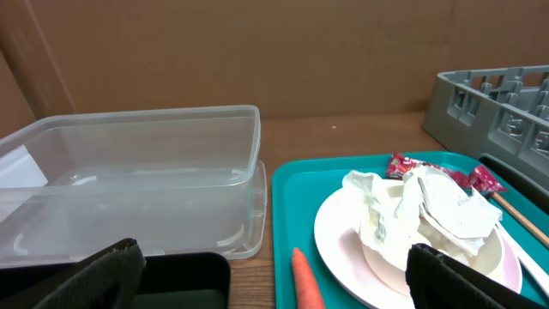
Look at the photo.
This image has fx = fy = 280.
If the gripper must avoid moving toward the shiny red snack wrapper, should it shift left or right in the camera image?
left
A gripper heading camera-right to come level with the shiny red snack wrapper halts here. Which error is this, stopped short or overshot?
stopped short
